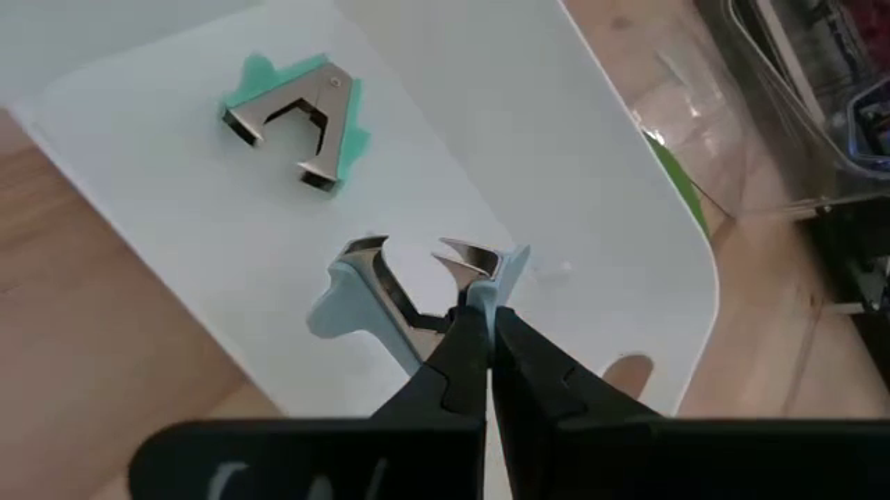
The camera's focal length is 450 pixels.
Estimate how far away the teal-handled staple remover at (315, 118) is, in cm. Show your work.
True size ≈ 4.8 cm
Endpoints: (244, 70), (362, 150)
Size in the image = √((362 − 244)² + (150 − 70)²) = 143 px
Depth = focal length × true size / size in the image = 450 × 4.8 / 143 = 15.1 cm
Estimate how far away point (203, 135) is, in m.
0.148
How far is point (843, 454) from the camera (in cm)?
3.5
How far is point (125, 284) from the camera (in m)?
0.132
